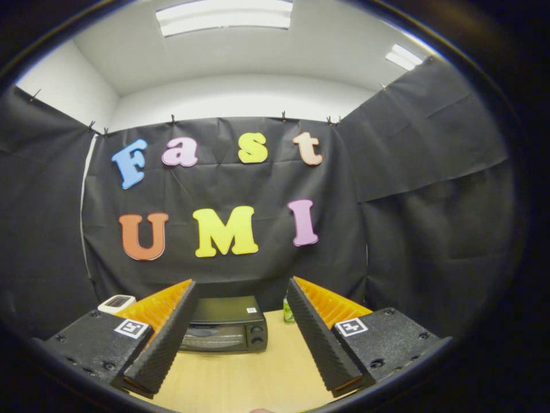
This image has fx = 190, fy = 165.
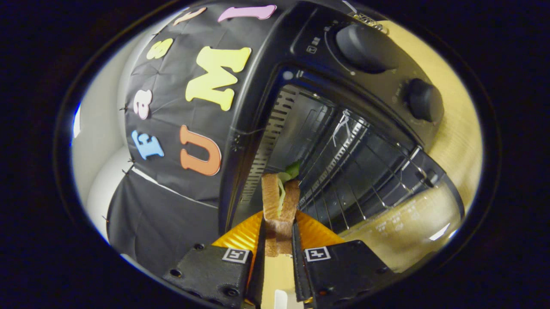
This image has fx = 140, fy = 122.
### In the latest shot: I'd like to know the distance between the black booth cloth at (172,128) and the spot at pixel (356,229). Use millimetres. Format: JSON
{"estimate_mm": 944}

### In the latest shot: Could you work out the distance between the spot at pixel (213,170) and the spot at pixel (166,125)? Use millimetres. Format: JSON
{"estimate_mm": 454}

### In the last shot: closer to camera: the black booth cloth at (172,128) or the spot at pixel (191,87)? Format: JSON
{"estimate": "spot at pixel (191,87)"}

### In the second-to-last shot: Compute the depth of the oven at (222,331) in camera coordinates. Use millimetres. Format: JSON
{"estimate_mm": 409}

